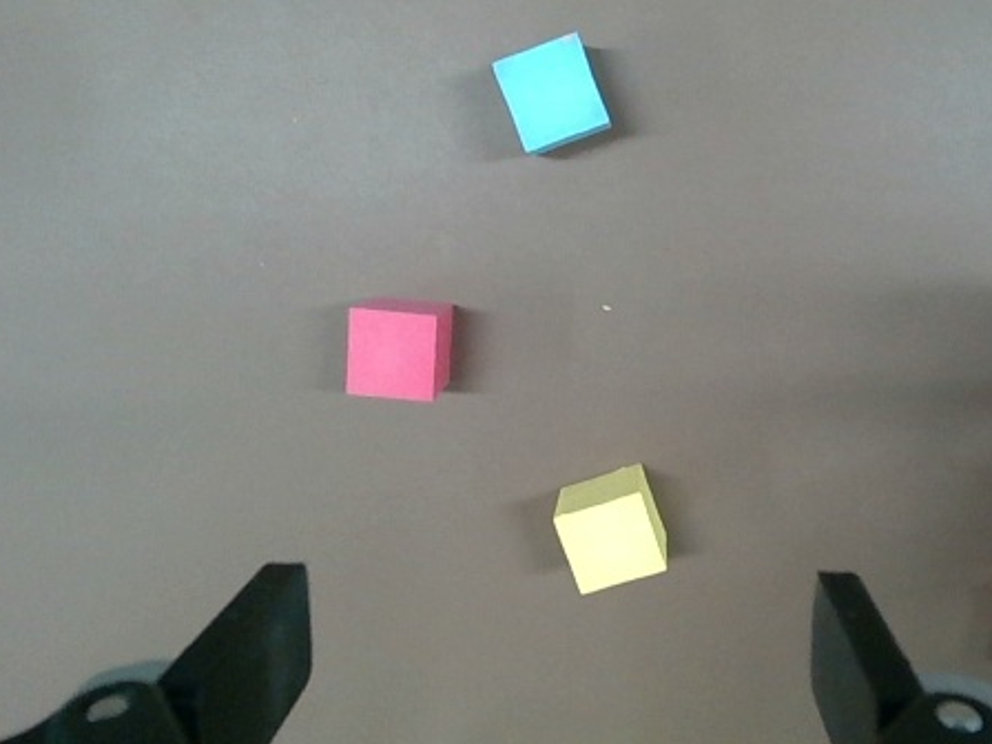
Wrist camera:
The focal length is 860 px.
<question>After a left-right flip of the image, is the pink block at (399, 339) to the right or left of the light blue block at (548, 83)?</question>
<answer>right</answer>
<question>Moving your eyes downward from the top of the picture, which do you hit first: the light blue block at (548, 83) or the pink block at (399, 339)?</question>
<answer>the light blue block</answer>
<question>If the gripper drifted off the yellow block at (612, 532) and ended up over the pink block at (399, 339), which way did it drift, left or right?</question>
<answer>left</answer>
